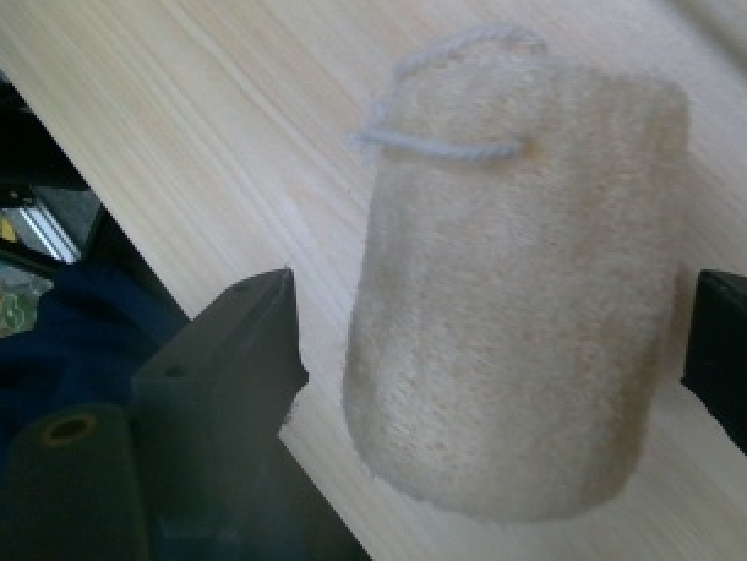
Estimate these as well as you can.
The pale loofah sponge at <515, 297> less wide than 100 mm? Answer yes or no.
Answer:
yes
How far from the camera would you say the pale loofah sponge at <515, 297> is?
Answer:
about 87 mm
